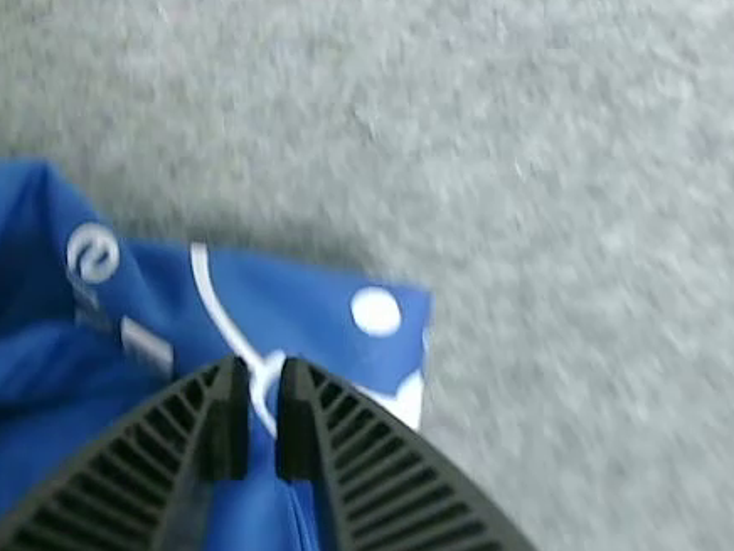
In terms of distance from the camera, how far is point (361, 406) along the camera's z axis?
0.366ft

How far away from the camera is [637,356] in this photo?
22.2 centimetres

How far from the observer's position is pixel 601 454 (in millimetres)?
217

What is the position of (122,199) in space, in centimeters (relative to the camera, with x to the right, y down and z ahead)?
(-7.7, -2.4, 23.6)

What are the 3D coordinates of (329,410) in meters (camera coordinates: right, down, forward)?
(-0.006, 0.019, 0.112)

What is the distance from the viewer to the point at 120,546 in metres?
0.09

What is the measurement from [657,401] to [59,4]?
0.23 meters

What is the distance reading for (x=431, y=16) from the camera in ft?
0.82

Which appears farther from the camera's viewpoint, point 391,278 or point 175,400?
point 391,278

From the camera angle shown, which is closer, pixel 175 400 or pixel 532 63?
pixel 175 400

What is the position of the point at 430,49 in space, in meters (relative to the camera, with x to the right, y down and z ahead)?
(0.021, -0.073, 0.247)

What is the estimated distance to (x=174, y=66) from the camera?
0.25 meters

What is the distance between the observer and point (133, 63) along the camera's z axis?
9.70 inches

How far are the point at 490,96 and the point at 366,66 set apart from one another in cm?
4.1

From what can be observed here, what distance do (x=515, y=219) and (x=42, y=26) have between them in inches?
6.72

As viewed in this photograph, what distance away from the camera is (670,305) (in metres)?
0.23

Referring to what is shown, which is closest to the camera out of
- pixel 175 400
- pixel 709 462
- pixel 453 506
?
pixel 453 506

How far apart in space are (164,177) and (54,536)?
16.6 centimetres

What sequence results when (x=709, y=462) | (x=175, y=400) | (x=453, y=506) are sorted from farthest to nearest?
(x=709, y=462) → (x=175, y=400) → (x=453, y=506)

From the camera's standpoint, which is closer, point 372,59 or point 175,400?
point 175,400

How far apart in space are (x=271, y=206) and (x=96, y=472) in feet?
0.48

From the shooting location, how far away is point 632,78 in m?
0.24

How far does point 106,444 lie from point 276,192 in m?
0.14
